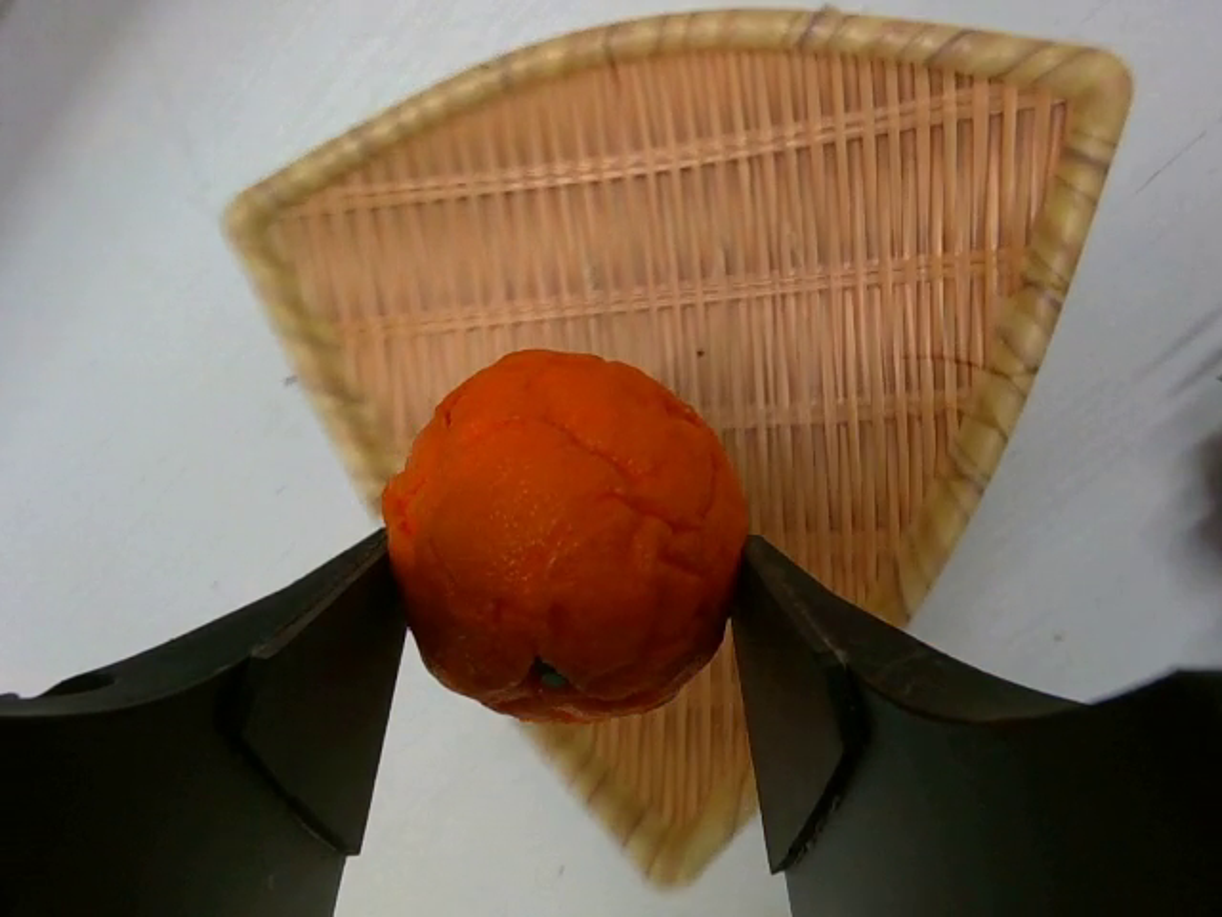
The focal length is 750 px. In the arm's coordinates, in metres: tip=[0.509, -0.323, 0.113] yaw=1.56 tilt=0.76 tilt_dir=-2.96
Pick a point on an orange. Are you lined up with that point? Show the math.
Orange: at (566, 505)
Spot straight below the gripper: (571, 550)
Gap right in the image ≈ 0.007 m
Gap up in the image ≈ 0.016 m
Image right, in the arm's axes = (cos(yaw), sin(yaw)) = (cos(1.56), sin(1.56)) = (0.011, 1.000)
Image up, in the arm's axes = (-sin(yaw), cos(yaw)) = (-1.000, 0.011)
Move = gap right × image right + gap up × image up = 0.007 × (0.011, 1.000) + 0.016 × (-1.000, 0.011) = (-0.016, 0.007) m
Target = tip + move = (0.509, -0.323) + (-0.016, 0.007) = (0.493, -0.316) m
Distance to move = √((-0.016)² + 0.007²) = 0.017 m
Lined up (within 0.02 m)? 0.017 < 0.02, so yes
